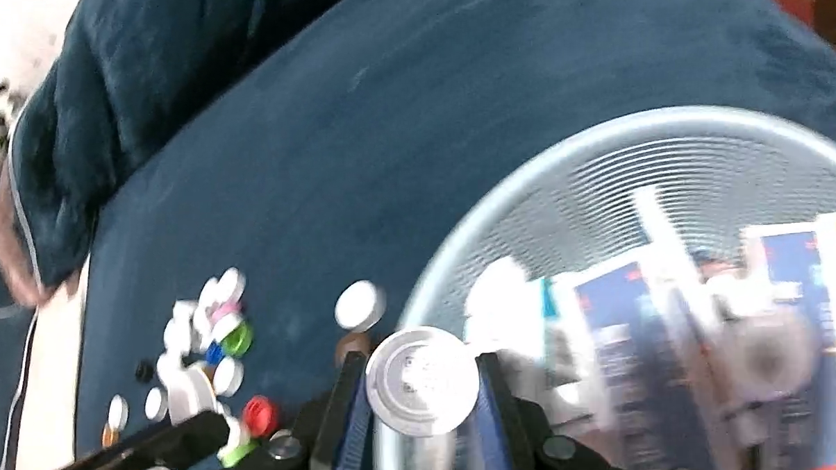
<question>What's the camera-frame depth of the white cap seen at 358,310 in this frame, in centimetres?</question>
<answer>27.2</answer>
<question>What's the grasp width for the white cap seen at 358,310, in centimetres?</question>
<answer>3.6</answer>
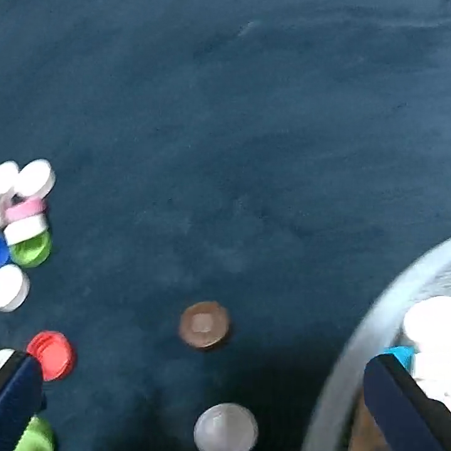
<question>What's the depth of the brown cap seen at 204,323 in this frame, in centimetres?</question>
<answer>20.6</answer>
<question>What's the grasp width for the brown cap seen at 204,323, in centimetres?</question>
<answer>2.7</answer>
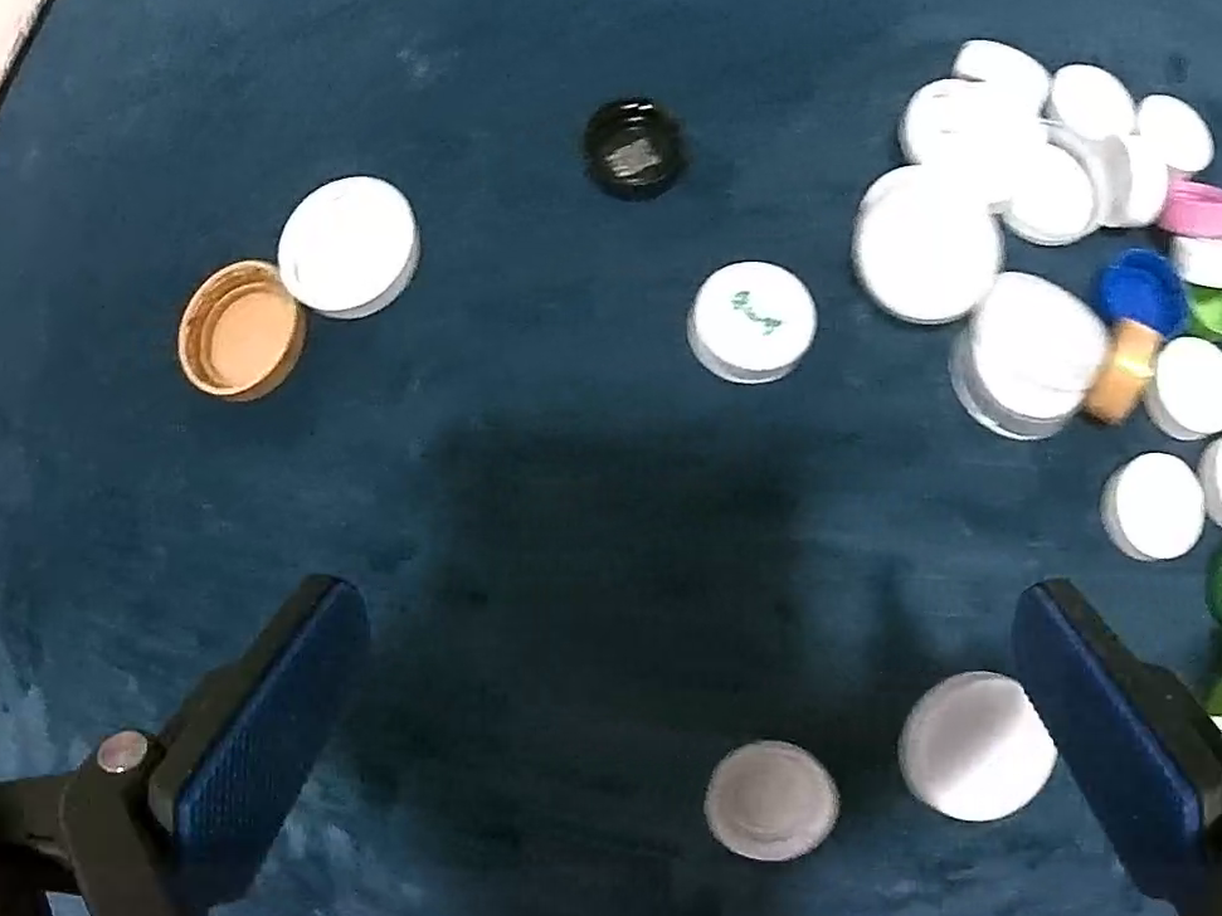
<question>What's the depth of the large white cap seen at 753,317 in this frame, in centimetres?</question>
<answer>18.9</answer>
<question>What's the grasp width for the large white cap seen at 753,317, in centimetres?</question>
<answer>3.1</answer>
